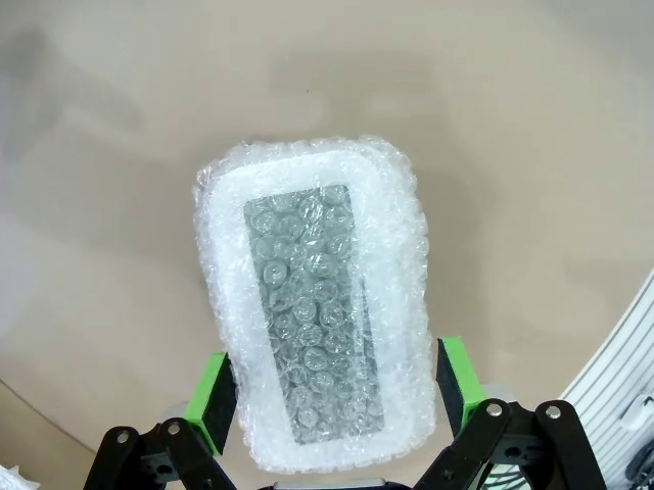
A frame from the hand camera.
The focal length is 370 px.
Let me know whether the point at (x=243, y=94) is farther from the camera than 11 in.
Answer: nope
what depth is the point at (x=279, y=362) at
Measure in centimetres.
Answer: about 14.5 cm
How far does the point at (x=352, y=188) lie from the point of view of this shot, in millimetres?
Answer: about 135 mm
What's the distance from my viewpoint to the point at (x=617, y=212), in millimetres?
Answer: about 184 mm
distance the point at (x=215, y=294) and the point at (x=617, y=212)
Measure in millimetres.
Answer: about 234 mm
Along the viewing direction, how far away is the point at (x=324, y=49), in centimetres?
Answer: about 16.6 cm
